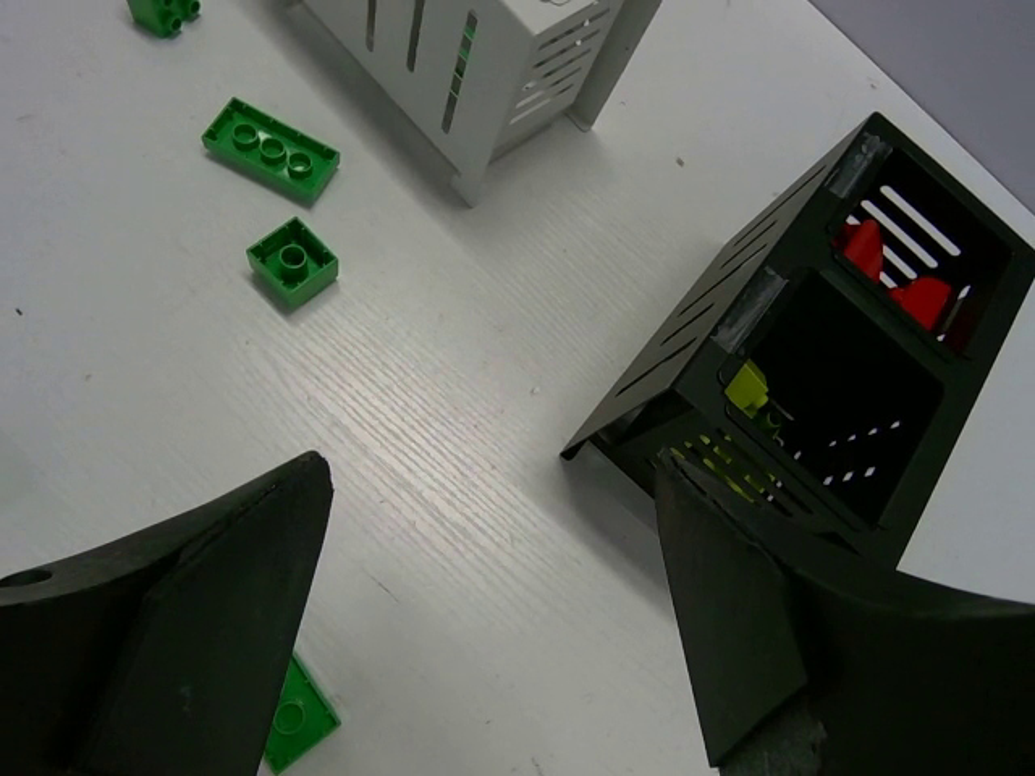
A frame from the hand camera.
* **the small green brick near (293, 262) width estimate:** 3.5 centimeters
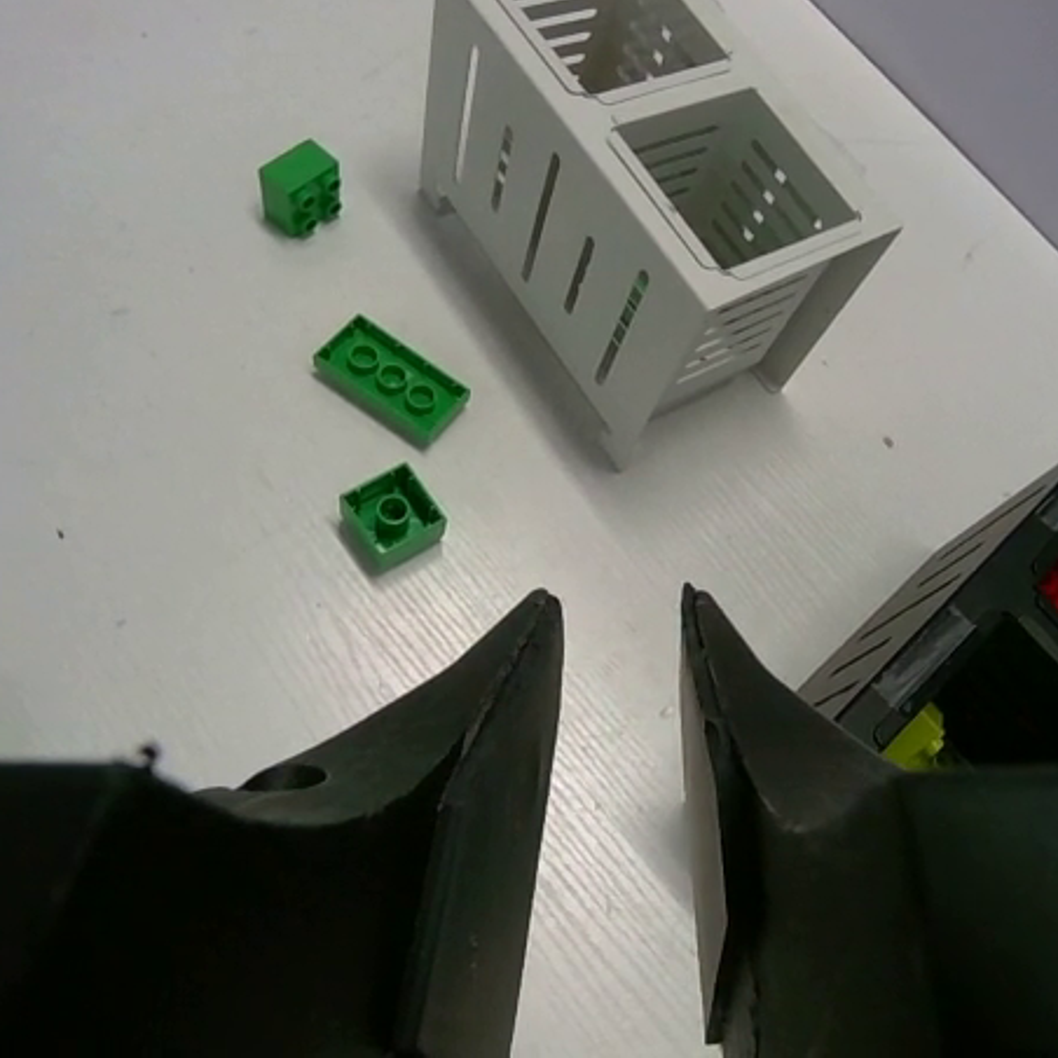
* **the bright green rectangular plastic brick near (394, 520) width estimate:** 3.6 centimeters
